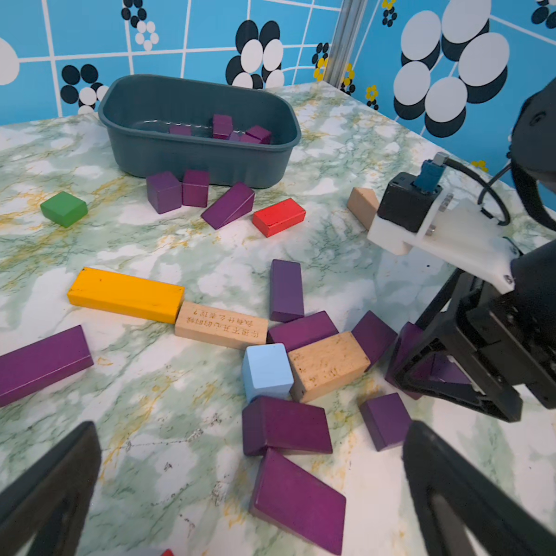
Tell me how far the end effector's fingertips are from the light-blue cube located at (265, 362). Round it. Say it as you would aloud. thirteen centimetres
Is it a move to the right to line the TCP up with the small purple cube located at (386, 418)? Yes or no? yes
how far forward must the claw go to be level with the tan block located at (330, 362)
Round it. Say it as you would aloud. twelve centimetres
